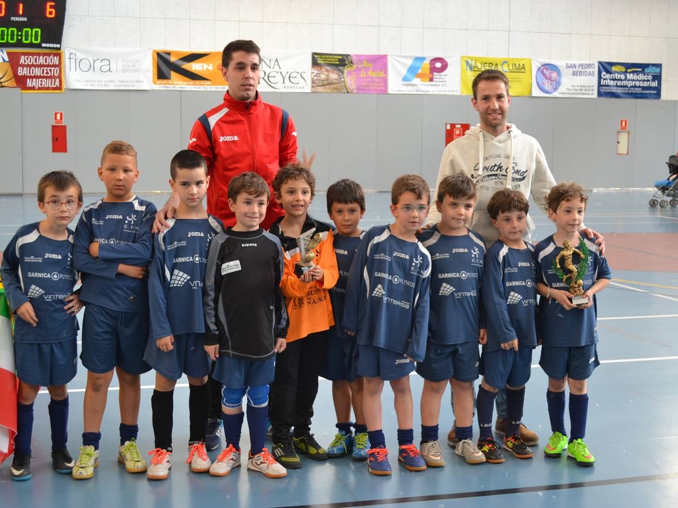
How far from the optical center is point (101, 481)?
3.62 meters

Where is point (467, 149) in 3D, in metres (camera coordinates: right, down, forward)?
(0.74, -0.60, 4.40)

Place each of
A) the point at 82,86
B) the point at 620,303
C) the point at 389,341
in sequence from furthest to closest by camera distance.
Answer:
the point at 82,86, the point at 620,303, the point at 389,341

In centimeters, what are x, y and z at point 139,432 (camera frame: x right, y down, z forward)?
(-113, 101, 430)

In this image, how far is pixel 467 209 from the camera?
12.9 feet

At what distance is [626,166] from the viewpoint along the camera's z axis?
23.2 metres

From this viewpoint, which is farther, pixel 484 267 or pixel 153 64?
pixel 153 64

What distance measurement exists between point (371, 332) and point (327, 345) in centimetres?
36

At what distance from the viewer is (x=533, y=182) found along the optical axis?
4511 mm

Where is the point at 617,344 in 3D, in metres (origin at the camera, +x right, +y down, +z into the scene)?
(2.29, 0.74, 6.25)

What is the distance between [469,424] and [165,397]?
1.58m

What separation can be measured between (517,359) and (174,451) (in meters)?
1.89

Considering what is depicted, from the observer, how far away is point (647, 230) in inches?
531

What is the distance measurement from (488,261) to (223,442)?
1782 millimetres

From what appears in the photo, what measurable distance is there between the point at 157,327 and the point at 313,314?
794 millimetres

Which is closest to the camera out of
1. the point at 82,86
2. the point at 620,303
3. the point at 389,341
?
the point at 389,341

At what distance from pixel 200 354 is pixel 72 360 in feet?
2.08

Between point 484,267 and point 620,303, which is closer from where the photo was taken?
point 484,267

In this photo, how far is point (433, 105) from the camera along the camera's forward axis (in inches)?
854

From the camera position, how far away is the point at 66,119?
1939cm

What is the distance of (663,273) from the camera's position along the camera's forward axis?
373 inches

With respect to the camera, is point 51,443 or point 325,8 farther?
point 325,8

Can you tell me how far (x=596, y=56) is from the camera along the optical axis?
22.2 metres
